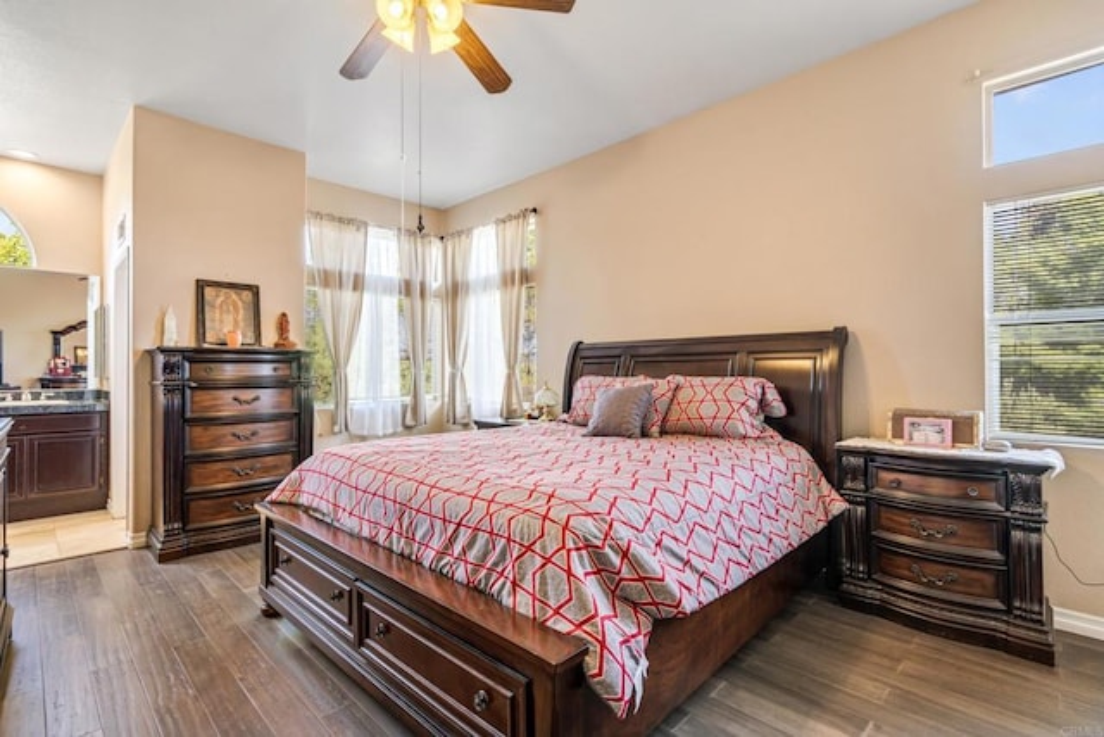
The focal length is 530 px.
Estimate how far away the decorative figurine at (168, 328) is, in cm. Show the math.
Opposite edges: (170, 306), (169, 346)
Actual span: about 28.4 cm
Span in the image = sqrt((170 - 169)^2 + (346 - 306)^2) = 40 px
Distance from the camera = focal length * actual span / span in the image = 530 * 28.4 / 40 = 376.3 cm
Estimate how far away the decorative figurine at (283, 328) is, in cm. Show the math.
Opposite edges: (286, 311), (284, 348)
Actual span: about 29.9 cm
Span in the image = sqrt((286 - 284)^2 + (348 - 311)^2) = 37 px
Distance from the camera = focal length * actual span / span in the image = 530 * 29.9 / 37 = 428.3 cm
